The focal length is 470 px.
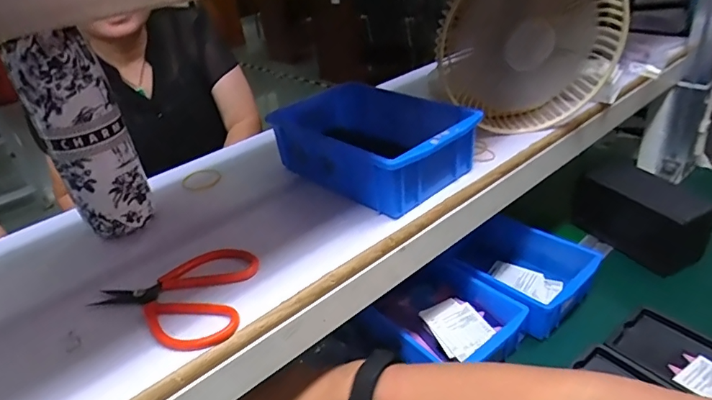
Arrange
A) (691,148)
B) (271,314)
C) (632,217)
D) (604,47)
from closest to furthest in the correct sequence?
1. (271,314)
2. (604,47)
3. (632,217)
4. (691,148)

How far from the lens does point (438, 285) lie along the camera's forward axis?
0.622 metres

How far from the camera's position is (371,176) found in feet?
1.386

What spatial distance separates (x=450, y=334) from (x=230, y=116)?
684 millimetres

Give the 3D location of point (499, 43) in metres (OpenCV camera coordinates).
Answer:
(0.184, -0.201, 0.606)

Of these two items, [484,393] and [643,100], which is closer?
[484,393]

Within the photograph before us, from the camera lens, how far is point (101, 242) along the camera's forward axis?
44.8 centimetres

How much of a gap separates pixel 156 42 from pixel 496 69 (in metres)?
0.670

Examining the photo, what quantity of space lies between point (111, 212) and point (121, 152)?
57 millimetres

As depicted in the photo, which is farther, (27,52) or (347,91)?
(347,91)

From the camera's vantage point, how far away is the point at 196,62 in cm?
96.6

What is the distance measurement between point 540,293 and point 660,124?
38.9 cm

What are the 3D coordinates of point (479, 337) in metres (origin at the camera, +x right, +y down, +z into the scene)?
(0.143, 0.159, 0.547)

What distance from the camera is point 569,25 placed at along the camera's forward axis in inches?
22.22

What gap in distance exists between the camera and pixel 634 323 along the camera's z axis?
0.574 metres

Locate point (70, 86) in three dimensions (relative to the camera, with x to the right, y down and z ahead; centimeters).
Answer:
(-22.9, -9.1, 37.6)

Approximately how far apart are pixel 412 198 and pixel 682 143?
65.1 centimetres

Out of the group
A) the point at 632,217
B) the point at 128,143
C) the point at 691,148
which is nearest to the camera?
the point at 128,143

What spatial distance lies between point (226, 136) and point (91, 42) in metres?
0.302

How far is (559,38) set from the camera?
1.949 ft

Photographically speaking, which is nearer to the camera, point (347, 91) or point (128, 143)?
point (128, 143)

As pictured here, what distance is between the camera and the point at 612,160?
2.910ft

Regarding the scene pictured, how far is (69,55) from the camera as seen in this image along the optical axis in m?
0.372
